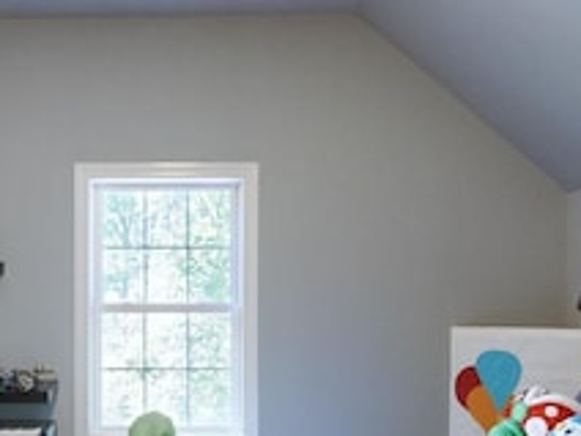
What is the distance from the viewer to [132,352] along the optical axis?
395 cm

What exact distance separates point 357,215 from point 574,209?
1.13 meters

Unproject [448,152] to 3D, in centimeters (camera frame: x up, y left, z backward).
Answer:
(32, -80, -417)

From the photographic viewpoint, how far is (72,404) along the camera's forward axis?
12.2ft

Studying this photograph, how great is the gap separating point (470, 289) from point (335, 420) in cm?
101

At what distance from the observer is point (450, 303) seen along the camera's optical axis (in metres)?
4.09

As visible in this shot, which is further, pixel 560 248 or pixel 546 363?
pixel 560 248

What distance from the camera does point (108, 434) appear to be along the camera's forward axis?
147 inches

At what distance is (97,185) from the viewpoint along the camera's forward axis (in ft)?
12.9

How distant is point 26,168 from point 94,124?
0.44 m

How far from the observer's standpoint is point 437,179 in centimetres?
415

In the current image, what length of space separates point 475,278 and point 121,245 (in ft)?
6.37

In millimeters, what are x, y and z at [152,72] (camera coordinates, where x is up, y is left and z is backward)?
(767, 776, -3981)

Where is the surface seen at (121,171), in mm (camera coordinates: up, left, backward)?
(244, 937, -3907)

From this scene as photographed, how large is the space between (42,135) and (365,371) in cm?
218

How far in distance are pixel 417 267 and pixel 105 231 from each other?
5.66ft

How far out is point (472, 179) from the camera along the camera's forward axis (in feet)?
13.7

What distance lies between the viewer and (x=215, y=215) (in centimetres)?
410

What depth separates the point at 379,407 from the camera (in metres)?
3.96
